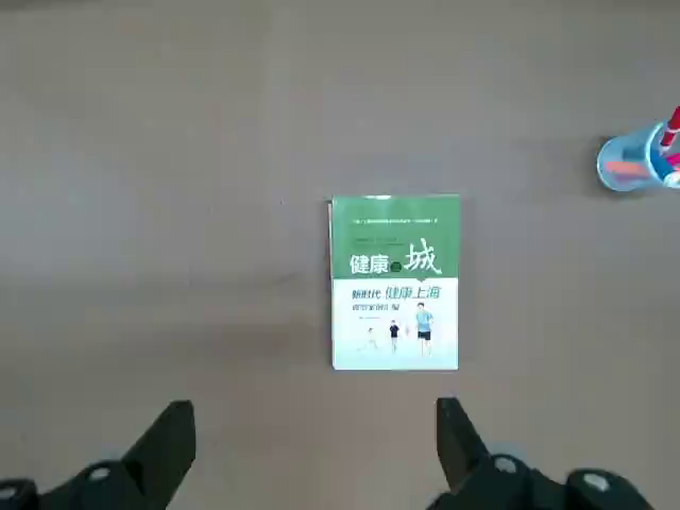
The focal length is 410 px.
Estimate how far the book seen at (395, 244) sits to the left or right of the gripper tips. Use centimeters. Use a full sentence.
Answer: The TCP must translate sideways to align with the book seen at (395, 244), by 8.1 centimeters to the right.
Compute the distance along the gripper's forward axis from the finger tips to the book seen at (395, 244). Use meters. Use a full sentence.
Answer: Depth-wise, along the approach, the book seen at (395, 244) lies in front of the fingers by 0.413 meters.
